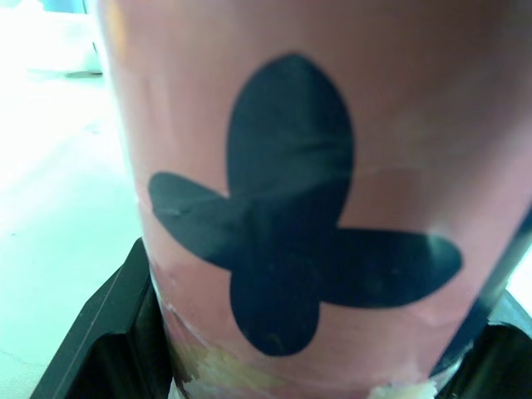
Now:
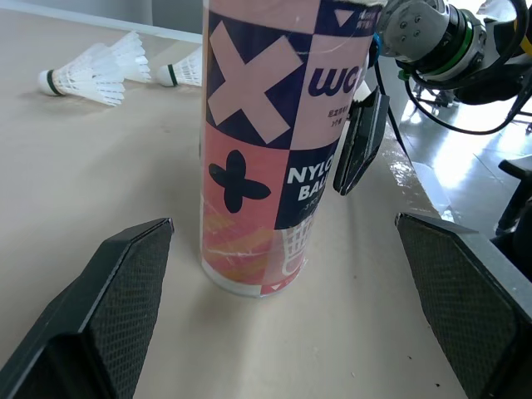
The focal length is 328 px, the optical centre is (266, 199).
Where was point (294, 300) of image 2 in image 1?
out of view
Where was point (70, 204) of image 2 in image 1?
out of view
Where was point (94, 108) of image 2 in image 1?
out of view
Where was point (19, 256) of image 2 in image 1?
out of view
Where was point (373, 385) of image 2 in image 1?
out of view
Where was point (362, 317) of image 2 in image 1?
out of view
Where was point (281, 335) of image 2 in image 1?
out of view
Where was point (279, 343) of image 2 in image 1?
out of view
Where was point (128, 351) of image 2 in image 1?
on the gripper
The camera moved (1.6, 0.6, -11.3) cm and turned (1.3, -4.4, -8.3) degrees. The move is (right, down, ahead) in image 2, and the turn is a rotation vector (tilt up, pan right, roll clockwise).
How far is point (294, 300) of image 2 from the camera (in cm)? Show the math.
Match in image 1: out of view, so can't triangulate
Depth by eye ~ 18.0 cm
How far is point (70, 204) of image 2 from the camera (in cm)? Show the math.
Match in image 1: out of view, so can't triangulate
Depth by eye ~ 21.5 cm
